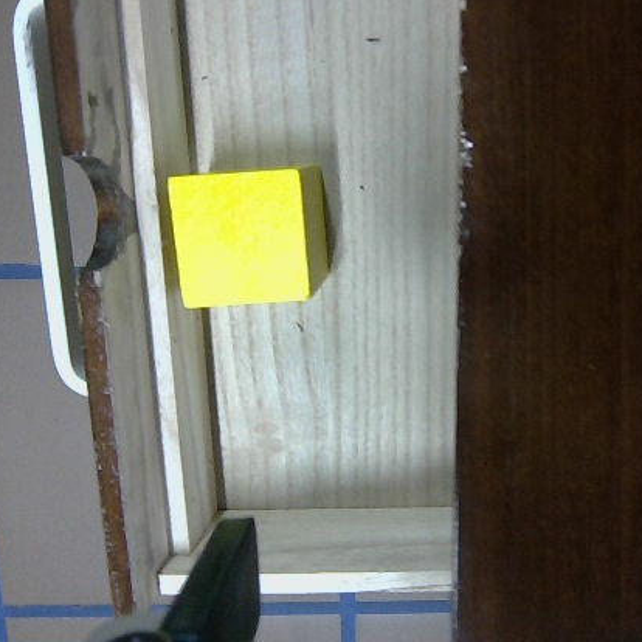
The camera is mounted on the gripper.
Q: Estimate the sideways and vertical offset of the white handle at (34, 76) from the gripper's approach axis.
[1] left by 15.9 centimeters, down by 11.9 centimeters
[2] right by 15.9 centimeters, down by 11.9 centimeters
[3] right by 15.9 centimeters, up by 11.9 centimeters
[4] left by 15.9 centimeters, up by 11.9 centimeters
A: [4]
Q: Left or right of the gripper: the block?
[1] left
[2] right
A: [1]
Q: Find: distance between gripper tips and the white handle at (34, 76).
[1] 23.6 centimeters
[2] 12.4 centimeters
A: [1]
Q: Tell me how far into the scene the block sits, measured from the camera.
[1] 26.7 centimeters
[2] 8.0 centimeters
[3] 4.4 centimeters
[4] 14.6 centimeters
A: [1]
